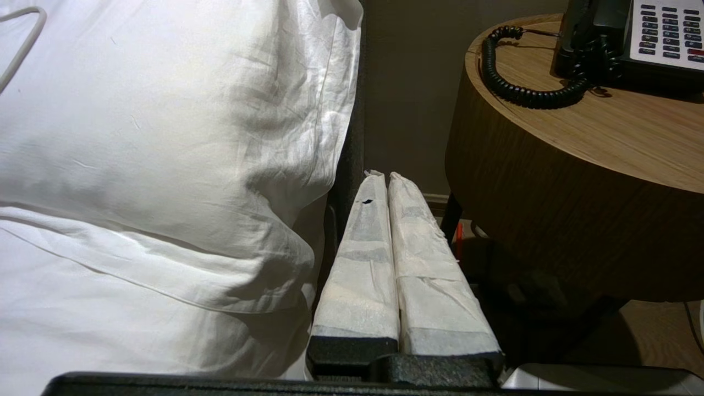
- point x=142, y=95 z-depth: 26.0 centimeters
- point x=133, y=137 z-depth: 25.1 centimeters
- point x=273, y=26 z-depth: 32.8 centimeters
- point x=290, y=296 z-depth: 33.1 centimeters
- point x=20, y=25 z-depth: 28.9 centimeters
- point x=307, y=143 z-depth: 34.6 centimeters
